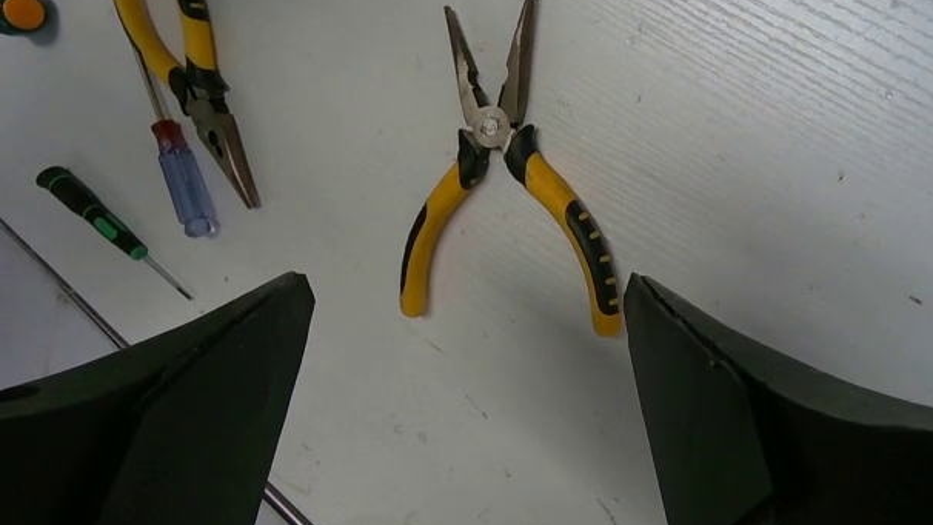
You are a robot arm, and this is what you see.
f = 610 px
Query: Would the precision screwdriver located at (56, 180) have to move rightward in the picture to reach its centre?
Result: yes
Query: Does the right side of the frame lie nearer to the precision screwdriver located at (56, 180) than the left side does?
Result: no
